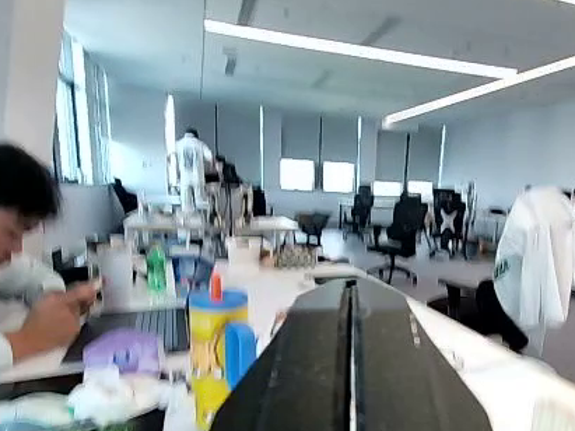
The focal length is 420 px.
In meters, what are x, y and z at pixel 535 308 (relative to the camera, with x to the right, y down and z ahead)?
(1.147, 0.427, 1.802)

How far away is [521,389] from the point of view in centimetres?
72.0

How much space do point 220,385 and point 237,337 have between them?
81mm

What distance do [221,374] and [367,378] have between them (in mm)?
574

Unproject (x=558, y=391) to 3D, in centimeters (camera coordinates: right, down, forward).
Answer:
(50.9, 32.8, 70.8)

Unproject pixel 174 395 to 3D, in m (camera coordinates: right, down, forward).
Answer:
(-0.190, 0.304, 0.717)

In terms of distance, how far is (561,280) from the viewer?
71.42 inches

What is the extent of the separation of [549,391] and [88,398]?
0.796 m

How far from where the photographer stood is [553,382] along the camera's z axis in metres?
0.742

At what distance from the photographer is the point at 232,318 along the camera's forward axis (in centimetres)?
59.3

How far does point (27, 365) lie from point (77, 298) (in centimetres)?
18.4

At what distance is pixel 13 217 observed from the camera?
39.42 inches

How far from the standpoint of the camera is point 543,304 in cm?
178.1

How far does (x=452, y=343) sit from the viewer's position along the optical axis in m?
0.965

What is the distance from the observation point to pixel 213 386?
0.593 meters

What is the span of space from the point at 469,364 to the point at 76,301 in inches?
35.05

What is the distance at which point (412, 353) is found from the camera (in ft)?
0.208
